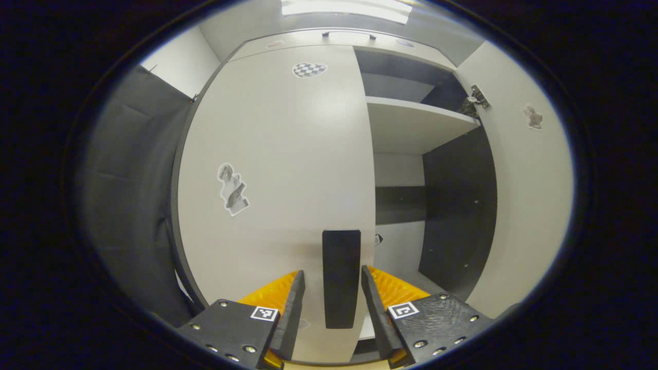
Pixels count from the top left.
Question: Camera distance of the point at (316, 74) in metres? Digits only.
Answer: 0.181

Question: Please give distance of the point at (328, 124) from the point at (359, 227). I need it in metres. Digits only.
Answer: 0.131

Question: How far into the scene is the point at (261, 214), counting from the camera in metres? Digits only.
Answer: 0.164

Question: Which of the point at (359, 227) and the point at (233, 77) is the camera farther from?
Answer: point at (233, 77)

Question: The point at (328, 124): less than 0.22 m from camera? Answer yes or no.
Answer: yes

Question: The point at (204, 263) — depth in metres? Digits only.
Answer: 0.160

